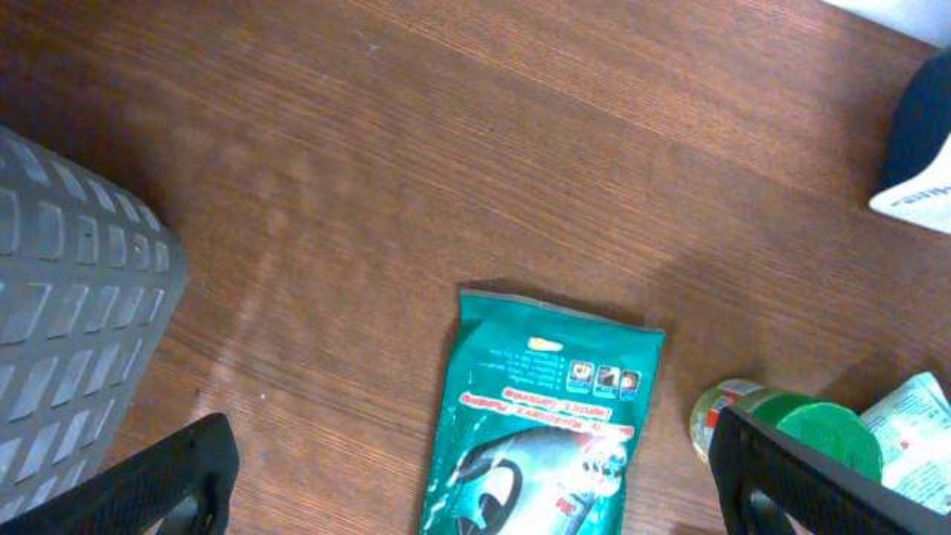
A list of the two items meant to run from right to left was accidentally written left to right. Which item heads that mistaken list, the green-lidded jar or the green packet @ (553, 366)?
1: the green packet 2: the green-lidded jar
=> 1: the green packet
Would moving the gripper leftward in the image take it from the green-lidded jar toward the green packet @ (553, 366)?
1: yes 2: no
=> 1: yes
Hit the white packet @ (907, 421) sideways toward the farthest side edge of the frame. Which way is that, right or left?
1: right 2: left
=> 2: left
